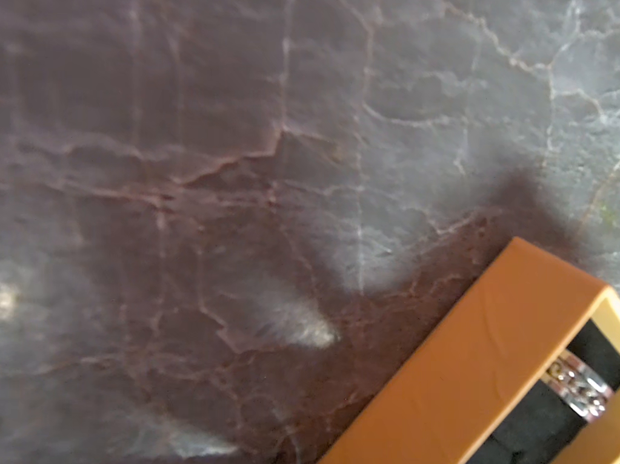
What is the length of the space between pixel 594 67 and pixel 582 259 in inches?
1.79

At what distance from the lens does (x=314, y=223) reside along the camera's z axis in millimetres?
78

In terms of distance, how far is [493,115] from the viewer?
8.0 centimetres

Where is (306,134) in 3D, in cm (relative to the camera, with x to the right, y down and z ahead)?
(0.0, -1.6, 7.3)

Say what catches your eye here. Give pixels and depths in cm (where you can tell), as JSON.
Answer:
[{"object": "silver patterned ring", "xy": [578, 386]}, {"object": "tan box", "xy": [448, 400], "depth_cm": 7.9}]

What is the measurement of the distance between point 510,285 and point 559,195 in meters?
0.027

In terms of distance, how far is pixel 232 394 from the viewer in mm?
86

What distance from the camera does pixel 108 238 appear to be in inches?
2.78

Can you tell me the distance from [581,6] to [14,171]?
0.104 metres

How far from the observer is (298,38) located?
0.221 feet

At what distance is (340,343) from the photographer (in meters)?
0.089

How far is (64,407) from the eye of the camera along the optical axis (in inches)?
3.07

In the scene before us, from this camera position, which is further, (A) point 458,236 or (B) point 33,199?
(A) point 458,236

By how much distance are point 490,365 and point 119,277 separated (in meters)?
0.070

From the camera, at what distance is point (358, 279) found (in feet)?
0.278

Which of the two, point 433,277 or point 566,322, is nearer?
point 566,322

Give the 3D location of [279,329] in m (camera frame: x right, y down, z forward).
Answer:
(-0.005, 0.019, 0.084)
